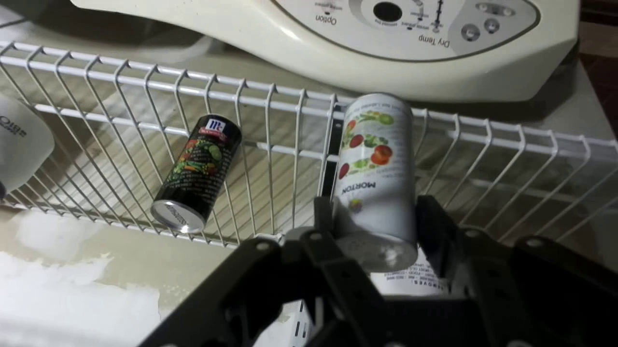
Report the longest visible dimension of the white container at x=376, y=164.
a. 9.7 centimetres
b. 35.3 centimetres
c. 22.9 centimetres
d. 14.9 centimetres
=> a. 9.7 centimetres
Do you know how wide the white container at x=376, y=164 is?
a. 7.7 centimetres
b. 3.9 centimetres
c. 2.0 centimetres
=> b. 3.9 centimetres
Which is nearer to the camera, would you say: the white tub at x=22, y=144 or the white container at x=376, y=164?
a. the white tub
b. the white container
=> b. the white container
